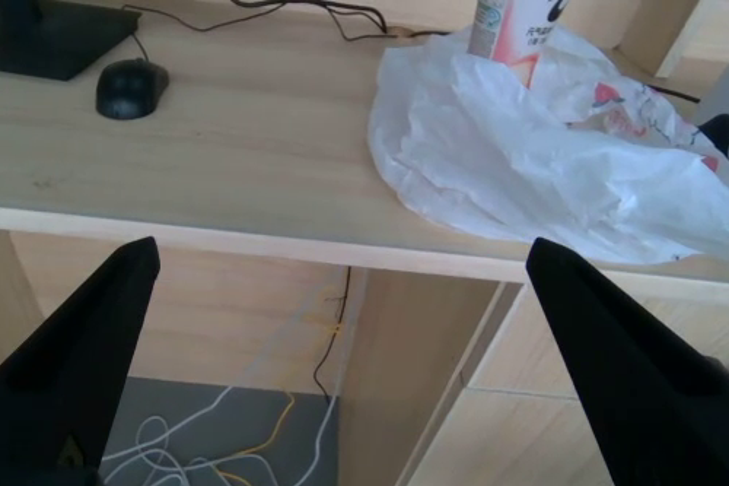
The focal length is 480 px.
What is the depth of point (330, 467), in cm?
109.9
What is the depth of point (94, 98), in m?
0.423
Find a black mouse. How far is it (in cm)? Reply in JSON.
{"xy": [134, 79], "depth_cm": 40.3}
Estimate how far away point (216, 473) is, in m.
1.077
